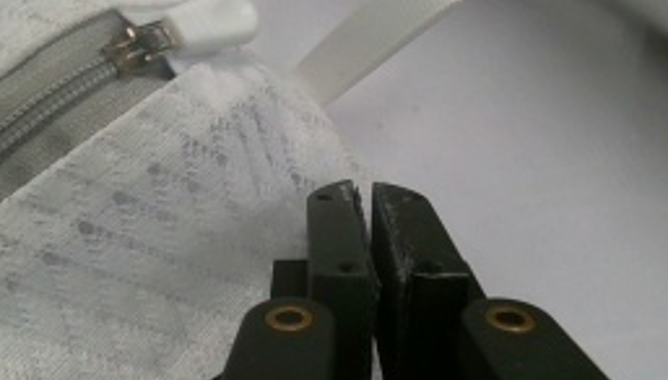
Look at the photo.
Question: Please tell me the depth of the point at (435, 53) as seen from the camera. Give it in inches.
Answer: 6 in.

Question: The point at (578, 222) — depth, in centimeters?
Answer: 15 cm.

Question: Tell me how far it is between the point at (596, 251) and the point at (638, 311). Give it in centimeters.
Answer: 2 cm.

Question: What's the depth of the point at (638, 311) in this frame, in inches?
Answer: 6 in.

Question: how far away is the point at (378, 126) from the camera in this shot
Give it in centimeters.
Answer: 14 cm.

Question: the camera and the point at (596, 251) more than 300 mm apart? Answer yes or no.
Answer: No.

